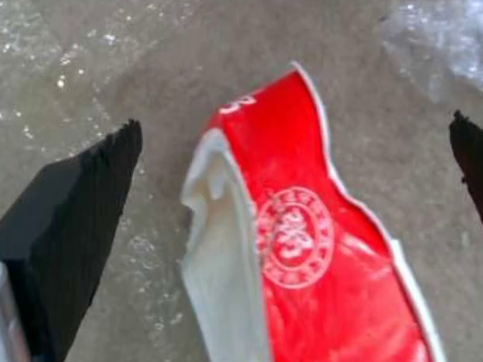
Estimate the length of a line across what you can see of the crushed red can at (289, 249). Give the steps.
Real span ~ 10.6 cm
Opposite edges: (186, 284), (379, 220)
Span in pixels = sqrt((379 - 186)**2 + (284 - 220)**2) = 203 px
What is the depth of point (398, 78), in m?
0.271
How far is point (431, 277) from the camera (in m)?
0.219
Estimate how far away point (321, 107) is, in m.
0.230
